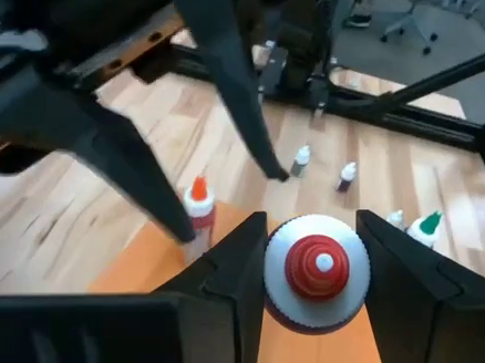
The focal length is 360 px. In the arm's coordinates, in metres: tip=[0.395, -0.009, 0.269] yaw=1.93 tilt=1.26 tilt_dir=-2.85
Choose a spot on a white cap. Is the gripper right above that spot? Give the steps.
White cap: pixel (303, 153)
Spot straight below the gripper: below the picture
Offset right in the picture ≈ 0.060 m
Offset up in the picture ≈ 0.331 m
Picture right, in the arm's axes = (cos(yaw), sin(yaw)) = (cos(1.93), sin(1.93)) = (-0.352, 0.936)
Picture up, in the arm's axes = (-sin(yaw), cos(yaw)) = (-0.936, -0.352)
Move = offset right × picture right + offset up × picture up = 0.060 × (-0.352, 0.936) + 0.331 × (-0.936, -0.352) = (-0.331, -0.060) m
Goal = tip + move = (0.395, -0.009) + (-0.331, -0.060) = (0.064, -0.069) m
Distance to move = √((-0.331)² + (-0.060)²) = 0.336 m
Lined up (within 0.02 m)? 0.336 ≥ 0.02, so no
